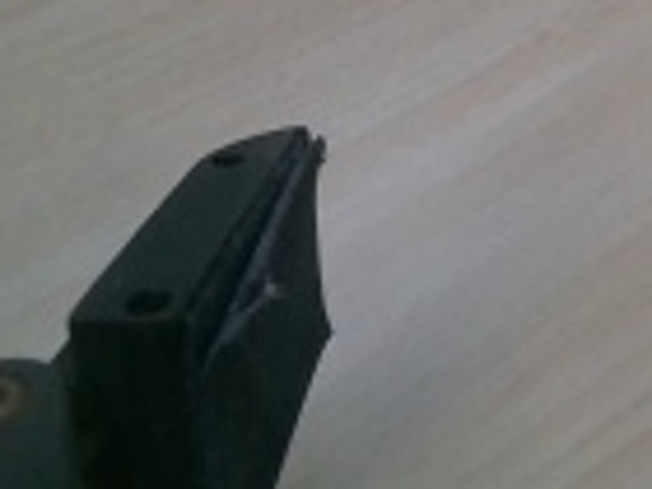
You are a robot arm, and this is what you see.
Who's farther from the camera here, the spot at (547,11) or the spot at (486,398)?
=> The spot at (547,11) is farther.
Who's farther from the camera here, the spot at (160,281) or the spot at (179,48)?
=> The spot at (179,48) is farther.
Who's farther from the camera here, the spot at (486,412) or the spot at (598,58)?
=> The spot at (598,58) is farther.
